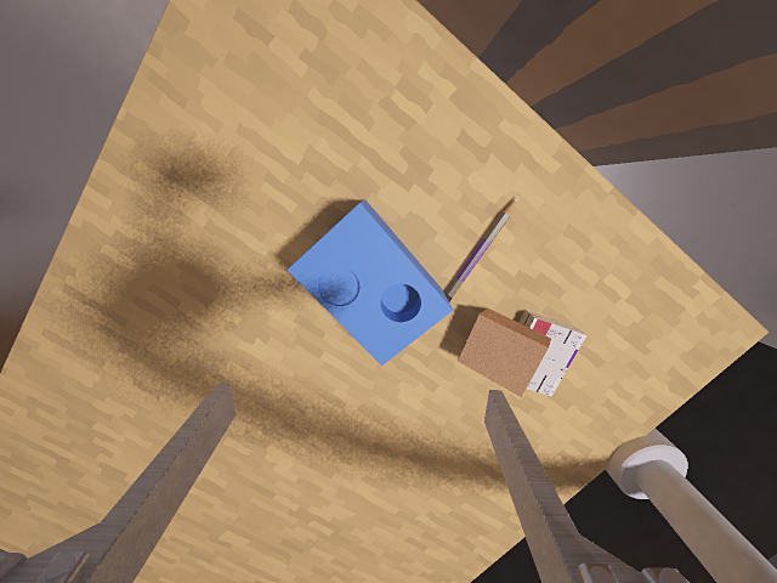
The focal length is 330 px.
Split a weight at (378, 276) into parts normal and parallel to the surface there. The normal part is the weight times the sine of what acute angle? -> About 90°.
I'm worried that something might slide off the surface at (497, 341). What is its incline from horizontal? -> About 32°.
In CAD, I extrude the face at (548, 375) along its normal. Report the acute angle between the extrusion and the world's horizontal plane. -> About 90°.
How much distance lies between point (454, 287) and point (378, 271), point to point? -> About 11 cm.
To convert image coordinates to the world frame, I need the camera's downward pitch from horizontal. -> About 72°.
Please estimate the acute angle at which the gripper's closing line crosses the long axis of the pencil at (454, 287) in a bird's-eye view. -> About 60°.
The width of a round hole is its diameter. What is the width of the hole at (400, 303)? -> About 4 cm.
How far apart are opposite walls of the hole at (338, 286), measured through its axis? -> About 4 cm.
